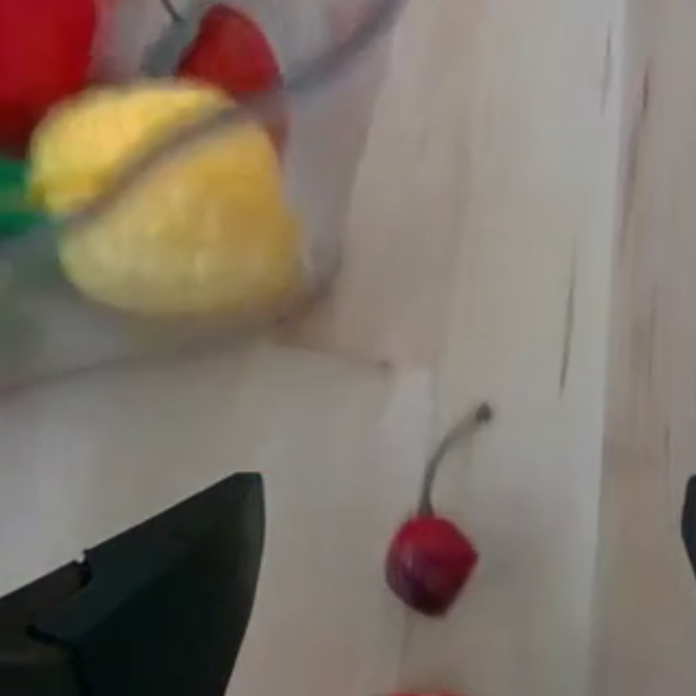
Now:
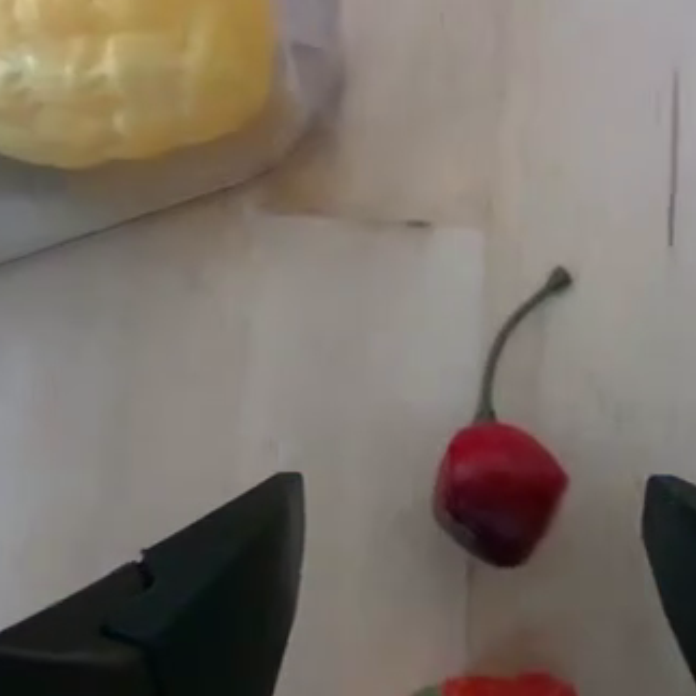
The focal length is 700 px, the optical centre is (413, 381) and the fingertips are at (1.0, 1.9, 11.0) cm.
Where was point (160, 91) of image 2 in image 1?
[225, 281]
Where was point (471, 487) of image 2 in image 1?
[411, 559]
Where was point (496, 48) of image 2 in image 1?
[451, 244]
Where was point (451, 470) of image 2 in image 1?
[398, 547]
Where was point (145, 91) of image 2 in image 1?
[216, 281]
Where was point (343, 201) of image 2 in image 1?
[334, 343]
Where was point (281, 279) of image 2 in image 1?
[283, 396]
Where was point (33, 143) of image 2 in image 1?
[129, 300]
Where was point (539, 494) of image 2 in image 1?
[459, 565]
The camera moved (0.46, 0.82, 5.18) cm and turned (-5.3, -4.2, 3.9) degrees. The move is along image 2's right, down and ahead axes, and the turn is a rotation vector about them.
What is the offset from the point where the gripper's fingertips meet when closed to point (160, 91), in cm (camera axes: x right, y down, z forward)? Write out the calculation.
Same point in image 1: (225, 281)
Lens distortion: small
Corrected for the turn = (225, 281) rotated by (5.3, 4.2, -3.9) degrees = (268, 228)
Parallax in y = 228 - 91 = 137 px
Pixels from centre = 228 - 381 = -153 px
Depth = (focal length × move down - pixels from centre × move ahead) / parallax = (700 × 0.82 - (-153) × 5.18) / 137 = (574 - (-792.54)) / 137 = 1366.54 / 137 = 10.0 cm
Right of the camera = (x - centre x) × depth / focal length = (160 - 413) × 10.0 / 700 = -3.6 cm
Down from the camera = (y - centre y) × depth / focal length = (91 - 381) × 10.0 / 700 = -4.1 cm
From the fingertips = (right, down, depth) - fingertips = (-3.6, -4.1, 10.0) - (1.0, 1.9, 11.0) = (-4.6, -6.0, -1.0) cm
Is that point where the fingertips would close? no
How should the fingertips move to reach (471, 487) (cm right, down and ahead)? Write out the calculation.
Same point in image 1: (411, 559)
Lens distortion: small
Corrected for the turn = (411, 559) rotated by (5.3, 4.2, -3.9) degrees = (472, 490)
Parallax in y = 490 - 487 = 3 px, too small to triangulate
Depth by eye ≈ 10.5 cm
Right of the camera = (x - centre x) × depth / focal length = (471 - 413) × 10.5 / 700 = 0.9 cm
Down from the camera = (y - centre y) × depth / focal length = (487 - 381) × 10.5 / 700 = 1.6 cm
From the fingertips = (right, down, depth) - fingertips = (0.9, 1.6, 10.5) - (1.0, 1.9, 11.0) = (-0.1, -0.3, -0.5) cm
Is that point where the fingertips would close? yes
